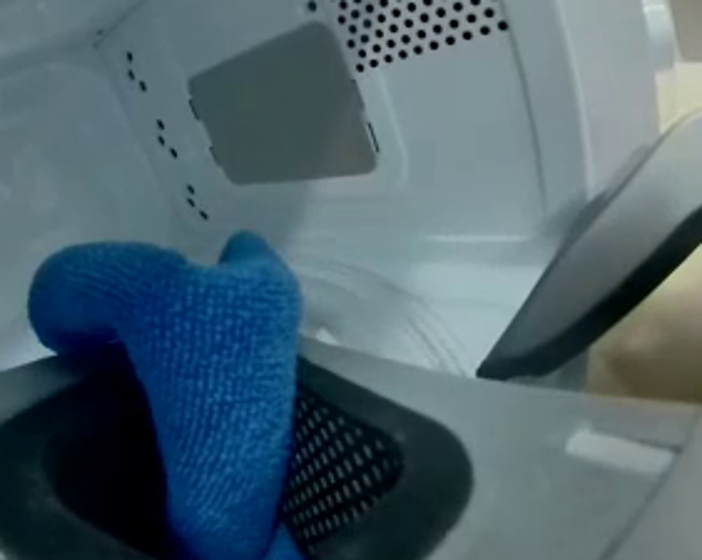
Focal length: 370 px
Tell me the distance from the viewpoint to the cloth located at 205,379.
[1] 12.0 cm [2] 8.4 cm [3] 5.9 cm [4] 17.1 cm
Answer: [3]
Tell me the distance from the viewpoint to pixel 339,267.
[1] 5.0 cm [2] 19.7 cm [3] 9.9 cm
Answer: [2]
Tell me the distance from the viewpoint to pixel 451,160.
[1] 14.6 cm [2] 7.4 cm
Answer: [1]
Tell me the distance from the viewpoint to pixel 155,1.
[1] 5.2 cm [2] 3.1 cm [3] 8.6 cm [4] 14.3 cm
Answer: [4]
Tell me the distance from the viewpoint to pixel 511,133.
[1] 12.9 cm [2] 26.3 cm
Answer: [1]
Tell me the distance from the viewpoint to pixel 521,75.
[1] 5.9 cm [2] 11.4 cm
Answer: [2]
